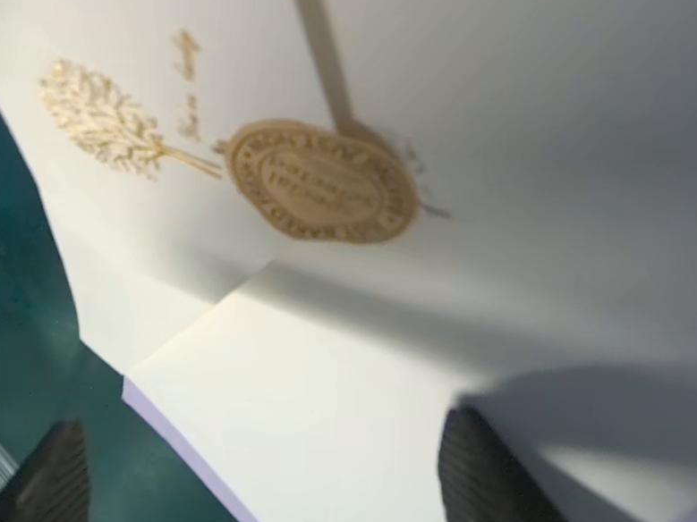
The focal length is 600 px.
When you look at this picture and think about how far things are from the camera, which would you say is nearer, the spot at pixel (607, 376) or the spot at pixel (2, 383)? Answer in JSON. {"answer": "spot at pixel (607, 376)"}
depth from camera for the spot at pixel (116, 474)
Answer in metres. Answer in JSON. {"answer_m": 0.208}
For this image, is the spot at pixel (417, 502) less than 0.08 meters away from the camera? Answer in JSON. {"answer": false}
Distance of the spot at pixel (434, 256) from the lens (metres)? Answer in JSON. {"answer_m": 0.094}
Please report the distance between the lens and the spot at pixel (361, 433). Answer in metres. Answer in JSON. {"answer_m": 0.124}
Is the camera more than 0.11 meters away from the spot at pixel (582, 120)? Answer in JSON. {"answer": false}
